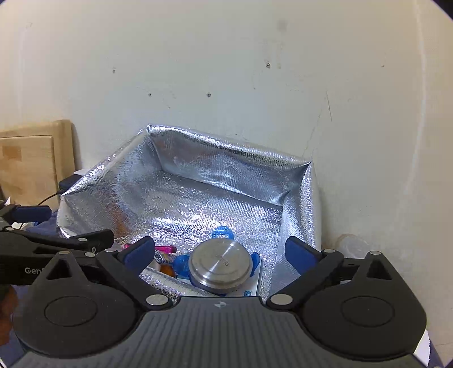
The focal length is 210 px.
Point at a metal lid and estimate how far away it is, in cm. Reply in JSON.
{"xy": [220, 265], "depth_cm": 23.0}
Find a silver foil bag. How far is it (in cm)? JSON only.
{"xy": [173, 184], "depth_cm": 40.0}
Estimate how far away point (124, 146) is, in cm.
29.5
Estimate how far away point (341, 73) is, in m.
0.28
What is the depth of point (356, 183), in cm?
33.6
